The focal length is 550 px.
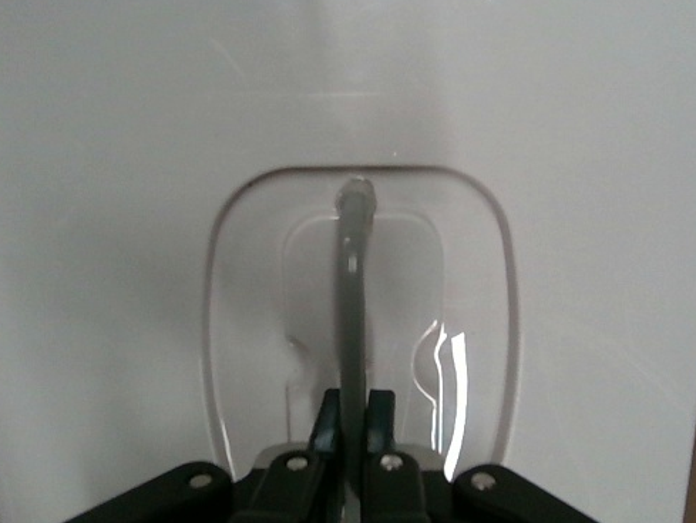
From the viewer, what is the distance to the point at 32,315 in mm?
197

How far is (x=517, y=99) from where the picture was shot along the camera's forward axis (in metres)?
0.210

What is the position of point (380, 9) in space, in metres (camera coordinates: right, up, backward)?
(0.011, 0.084, -0.181)

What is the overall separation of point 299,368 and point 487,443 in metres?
0.070

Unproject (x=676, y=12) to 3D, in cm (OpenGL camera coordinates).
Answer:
(12.8, 9.7, -20.0)

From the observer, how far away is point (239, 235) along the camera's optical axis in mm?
174

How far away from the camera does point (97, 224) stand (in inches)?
6.66

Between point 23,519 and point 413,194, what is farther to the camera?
point 23,519

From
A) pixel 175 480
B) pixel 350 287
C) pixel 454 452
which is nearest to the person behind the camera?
pixel 175 480

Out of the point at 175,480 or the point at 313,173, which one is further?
the point at 313,173

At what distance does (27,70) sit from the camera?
207mm

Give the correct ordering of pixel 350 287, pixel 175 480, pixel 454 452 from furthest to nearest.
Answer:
pixel 454 452
pixel 350 287
pixel 175 480

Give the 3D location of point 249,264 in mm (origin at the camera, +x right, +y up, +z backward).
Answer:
(-30, -1, -175)

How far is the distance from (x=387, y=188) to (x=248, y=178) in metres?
0.043

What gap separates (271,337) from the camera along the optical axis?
0.177 metres

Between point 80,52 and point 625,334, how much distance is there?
243 millimetres

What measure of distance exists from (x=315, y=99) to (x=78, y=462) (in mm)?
135

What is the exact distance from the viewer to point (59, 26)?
20.4cm

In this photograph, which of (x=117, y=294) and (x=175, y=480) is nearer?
(x=175, y=480)

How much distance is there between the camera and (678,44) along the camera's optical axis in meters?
0.203

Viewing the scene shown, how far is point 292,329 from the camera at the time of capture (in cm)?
17.4

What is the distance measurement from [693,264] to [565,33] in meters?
0.111

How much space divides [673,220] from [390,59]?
143 millimetres
